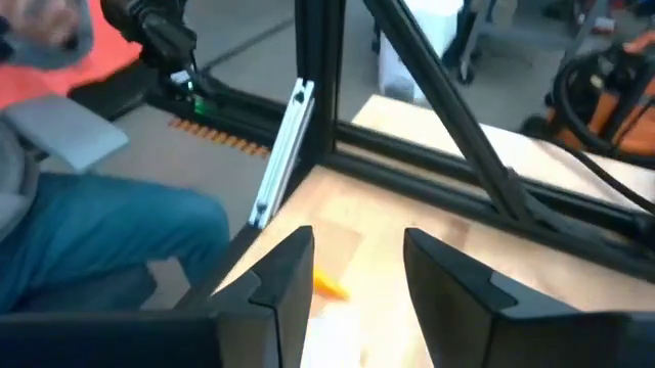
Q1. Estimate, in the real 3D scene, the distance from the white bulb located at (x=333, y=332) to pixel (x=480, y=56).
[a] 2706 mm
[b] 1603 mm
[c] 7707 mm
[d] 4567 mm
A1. [a]

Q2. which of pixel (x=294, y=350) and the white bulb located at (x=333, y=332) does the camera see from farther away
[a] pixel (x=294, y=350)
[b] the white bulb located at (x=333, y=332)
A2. [b]

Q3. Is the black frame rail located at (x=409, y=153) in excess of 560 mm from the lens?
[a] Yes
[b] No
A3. [b]

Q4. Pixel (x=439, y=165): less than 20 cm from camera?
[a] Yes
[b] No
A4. [b]

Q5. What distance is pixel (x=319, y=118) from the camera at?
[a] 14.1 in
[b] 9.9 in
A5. [a]

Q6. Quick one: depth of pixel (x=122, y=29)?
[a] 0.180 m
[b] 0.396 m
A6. [b]

